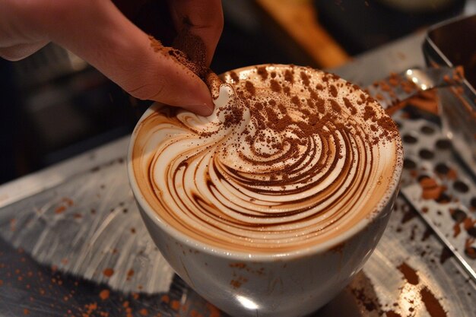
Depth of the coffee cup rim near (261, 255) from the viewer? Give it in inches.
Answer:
Depth: 11.6 in.
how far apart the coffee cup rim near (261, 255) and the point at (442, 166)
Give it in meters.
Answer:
Around 0.169 m, point to point.
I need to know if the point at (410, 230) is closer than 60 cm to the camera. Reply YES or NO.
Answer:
YES
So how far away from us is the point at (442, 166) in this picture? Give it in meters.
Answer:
I'd say 0.429 m.
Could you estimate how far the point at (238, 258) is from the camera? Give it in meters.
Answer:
Looks like 0.295 m.
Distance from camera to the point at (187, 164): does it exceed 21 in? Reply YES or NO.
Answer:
NO
